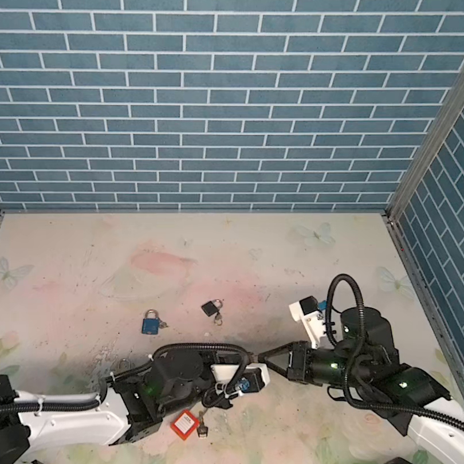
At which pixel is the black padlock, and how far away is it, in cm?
(210, 308), 102.3 cm
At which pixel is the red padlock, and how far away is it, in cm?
(185, 424), 83.9 cm
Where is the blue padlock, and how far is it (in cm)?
(150, 324), 99.2 cm
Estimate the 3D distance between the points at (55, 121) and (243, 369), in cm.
76.1
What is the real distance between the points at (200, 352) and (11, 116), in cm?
73.3
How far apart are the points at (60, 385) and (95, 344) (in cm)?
11.5
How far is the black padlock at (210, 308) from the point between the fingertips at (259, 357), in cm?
27.4
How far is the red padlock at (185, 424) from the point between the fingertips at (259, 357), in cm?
21.6
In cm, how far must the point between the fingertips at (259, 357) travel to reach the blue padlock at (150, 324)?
31.3
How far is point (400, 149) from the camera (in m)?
1.113
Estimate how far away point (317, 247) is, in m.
1.168
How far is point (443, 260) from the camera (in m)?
1.062
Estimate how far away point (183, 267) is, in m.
1.111
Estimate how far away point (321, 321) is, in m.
0.727
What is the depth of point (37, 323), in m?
1.008
